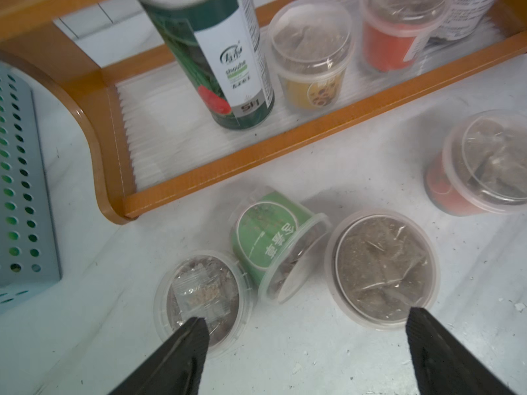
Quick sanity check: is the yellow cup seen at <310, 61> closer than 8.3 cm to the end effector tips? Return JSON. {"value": false}
